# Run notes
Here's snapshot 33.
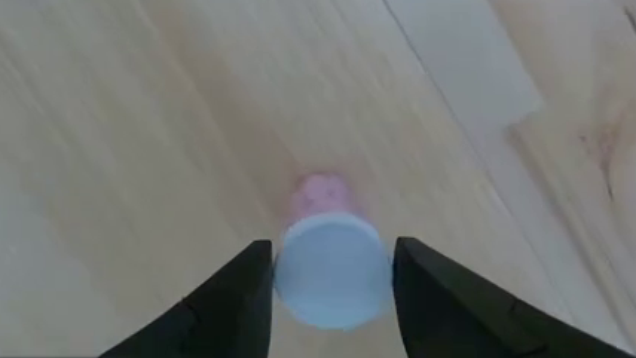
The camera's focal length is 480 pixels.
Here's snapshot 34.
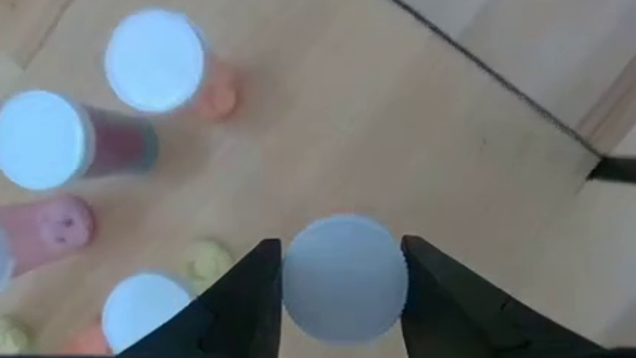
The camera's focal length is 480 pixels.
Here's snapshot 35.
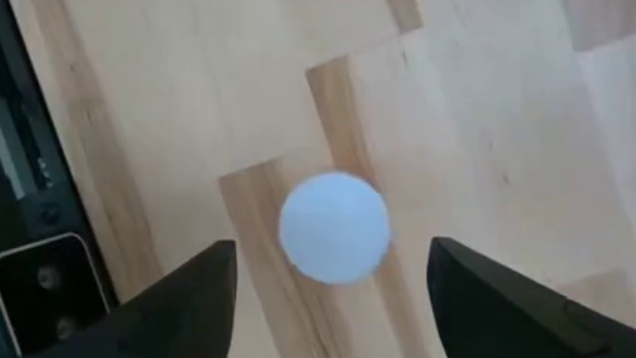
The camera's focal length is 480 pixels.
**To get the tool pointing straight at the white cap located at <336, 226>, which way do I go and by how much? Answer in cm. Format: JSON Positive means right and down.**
{"right_cm": 0.1, "down_cm": -0.5}

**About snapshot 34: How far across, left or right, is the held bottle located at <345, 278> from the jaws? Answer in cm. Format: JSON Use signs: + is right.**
{"right_cm": 0.1}

